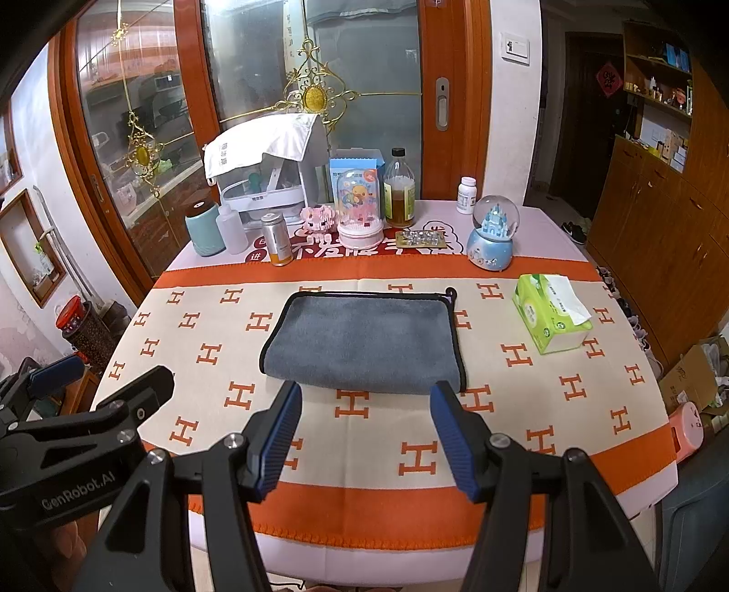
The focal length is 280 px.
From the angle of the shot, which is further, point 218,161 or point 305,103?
point 305,103

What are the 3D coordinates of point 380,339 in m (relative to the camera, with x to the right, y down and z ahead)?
(0.023, 0.040, 0.428)

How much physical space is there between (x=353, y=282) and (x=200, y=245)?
1.446 ft

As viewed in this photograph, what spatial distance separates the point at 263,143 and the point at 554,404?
2.506 ft

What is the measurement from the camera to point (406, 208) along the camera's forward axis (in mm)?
627

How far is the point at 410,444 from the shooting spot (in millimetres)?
322

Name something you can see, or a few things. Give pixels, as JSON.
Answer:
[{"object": "table", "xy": [592, 437]}]

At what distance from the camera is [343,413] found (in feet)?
1.177

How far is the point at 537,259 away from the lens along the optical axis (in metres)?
0.564

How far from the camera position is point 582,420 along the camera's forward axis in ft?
0.993

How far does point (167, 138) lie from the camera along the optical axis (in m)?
0.646

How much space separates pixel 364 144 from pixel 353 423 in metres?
0.734

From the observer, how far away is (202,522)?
24.2 cm

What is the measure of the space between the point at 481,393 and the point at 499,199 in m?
0.362

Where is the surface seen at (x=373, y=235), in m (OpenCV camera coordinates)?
(0.017, -0.172, 0.600)

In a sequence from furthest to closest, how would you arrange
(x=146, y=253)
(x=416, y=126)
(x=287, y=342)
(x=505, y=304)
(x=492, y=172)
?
(x=146, y=253)
(x=492, y=172)
(x=416, y=126)
(x=505, y=304)
(x=287, y=342)

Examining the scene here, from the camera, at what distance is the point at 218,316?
49.8cm

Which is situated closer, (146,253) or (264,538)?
(264,538)
